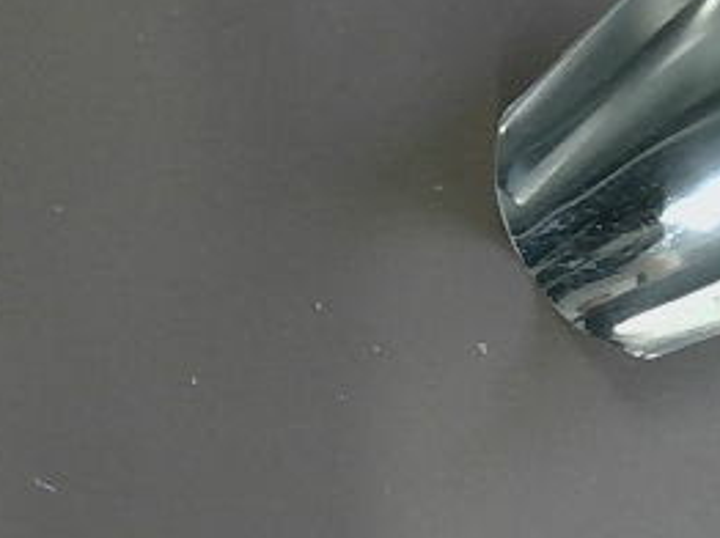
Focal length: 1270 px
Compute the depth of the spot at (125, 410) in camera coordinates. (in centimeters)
About 33.5 centimeters.
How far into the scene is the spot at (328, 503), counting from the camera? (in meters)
The spot at (328, 503) sits about 0.327 meters away.
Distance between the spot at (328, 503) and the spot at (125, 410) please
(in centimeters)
Approximately 5.7 centimeters.
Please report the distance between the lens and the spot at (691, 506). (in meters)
Looks like 0.315 meters.
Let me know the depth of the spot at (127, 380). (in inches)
About 13.2 inches from the camera.
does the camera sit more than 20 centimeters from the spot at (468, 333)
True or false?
True
